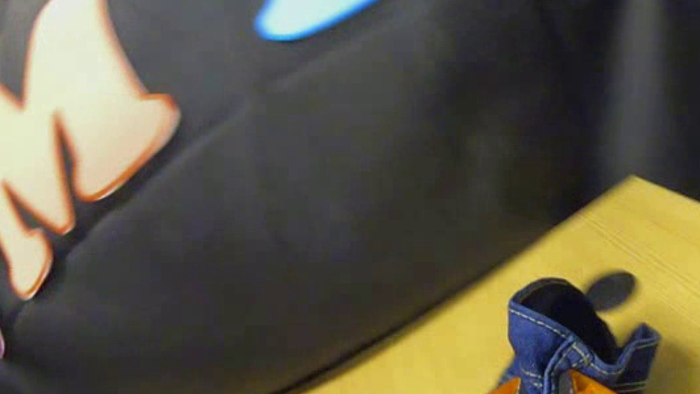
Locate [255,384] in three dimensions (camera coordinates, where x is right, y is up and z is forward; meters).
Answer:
(-0.147, -0.257, 0.490)

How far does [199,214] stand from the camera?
41.0 cm

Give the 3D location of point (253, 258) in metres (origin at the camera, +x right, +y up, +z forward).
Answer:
(-0.104, -0.069, 0.429)

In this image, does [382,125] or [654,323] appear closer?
[654,323]

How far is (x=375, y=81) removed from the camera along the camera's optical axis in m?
0.383

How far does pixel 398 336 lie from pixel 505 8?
420mm

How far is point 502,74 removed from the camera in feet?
1.297

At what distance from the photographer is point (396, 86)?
1.267ft

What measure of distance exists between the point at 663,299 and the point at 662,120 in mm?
315

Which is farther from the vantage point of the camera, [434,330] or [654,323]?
[434,330]

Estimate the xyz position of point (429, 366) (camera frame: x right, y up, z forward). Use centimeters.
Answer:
(6.3, -18.3, 37.0)

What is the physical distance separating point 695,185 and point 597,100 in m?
0.217

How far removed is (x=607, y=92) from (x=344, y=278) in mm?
392

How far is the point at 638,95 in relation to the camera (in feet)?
1.365

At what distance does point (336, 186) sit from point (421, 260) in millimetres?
129

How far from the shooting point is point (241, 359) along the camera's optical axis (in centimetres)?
47.3

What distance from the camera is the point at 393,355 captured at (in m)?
0.427

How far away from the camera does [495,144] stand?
1.359 ft

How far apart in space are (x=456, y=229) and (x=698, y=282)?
9.98 inches

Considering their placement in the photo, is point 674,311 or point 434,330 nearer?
point 674,311

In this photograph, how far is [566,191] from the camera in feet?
1.450
